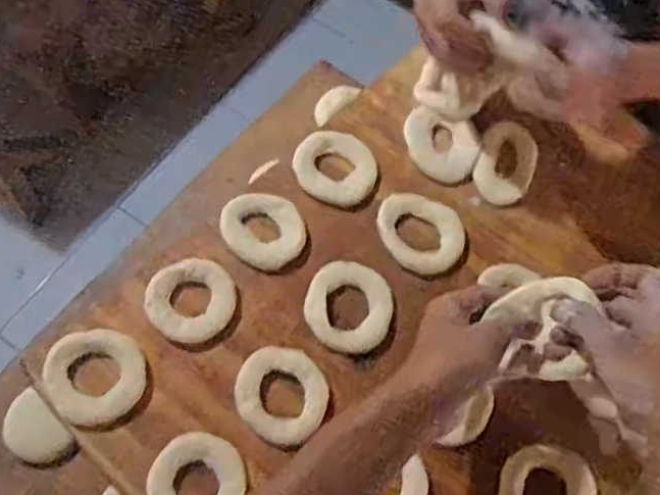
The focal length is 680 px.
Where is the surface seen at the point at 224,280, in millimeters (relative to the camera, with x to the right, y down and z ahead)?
(-94, 29, 606)

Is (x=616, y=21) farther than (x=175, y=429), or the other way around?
(x=616, y=21)

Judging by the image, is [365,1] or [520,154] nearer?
[520,154]

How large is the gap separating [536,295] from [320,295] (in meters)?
0.191

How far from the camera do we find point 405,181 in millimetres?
664

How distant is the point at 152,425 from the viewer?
1.869 feet

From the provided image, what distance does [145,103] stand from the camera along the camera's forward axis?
1.569 m

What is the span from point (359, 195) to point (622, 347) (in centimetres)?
29.7

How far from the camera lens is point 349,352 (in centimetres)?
59.4

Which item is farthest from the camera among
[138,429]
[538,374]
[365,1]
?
[365,1]

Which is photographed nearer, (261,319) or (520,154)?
(261,319)

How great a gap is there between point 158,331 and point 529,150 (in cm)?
39.8

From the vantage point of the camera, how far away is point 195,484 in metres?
0.541

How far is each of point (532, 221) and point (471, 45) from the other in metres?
0.196

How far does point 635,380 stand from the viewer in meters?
0.426

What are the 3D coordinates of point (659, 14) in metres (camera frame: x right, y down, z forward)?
(0.317, -0.223, 0.642)

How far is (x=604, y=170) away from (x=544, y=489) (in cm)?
31.7

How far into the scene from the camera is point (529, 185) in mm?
671

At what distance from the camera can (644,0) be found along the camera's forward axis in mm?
637

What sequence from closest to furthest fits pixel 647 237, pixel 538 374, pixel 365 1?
pixel 538 374, pixel 647 237, pixel 365 1

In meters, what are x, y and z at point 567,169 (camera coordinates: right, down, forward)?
(0.238, -0.078, 0.678)

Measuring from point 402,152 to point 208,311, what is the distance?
0.245m

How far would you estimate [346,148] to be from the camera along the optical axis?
0.665m
